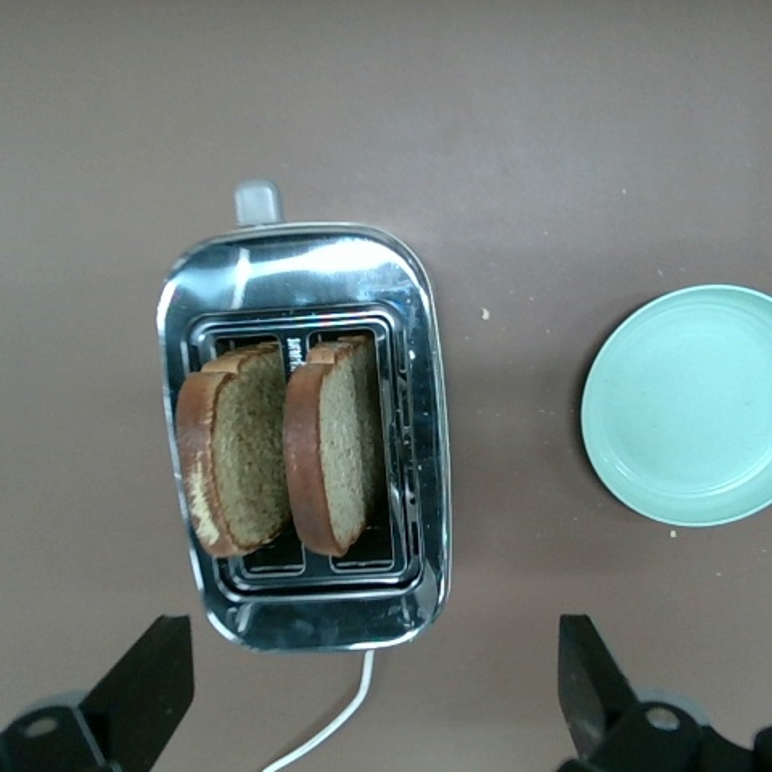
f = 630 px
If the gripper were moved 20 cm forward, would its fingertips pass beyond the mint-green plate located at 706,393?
No.
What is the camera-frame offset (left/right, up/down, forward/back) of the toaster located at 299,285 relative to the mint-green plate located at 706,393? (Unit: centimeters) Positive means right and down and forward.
(-30.1, -5.7, -18.1)
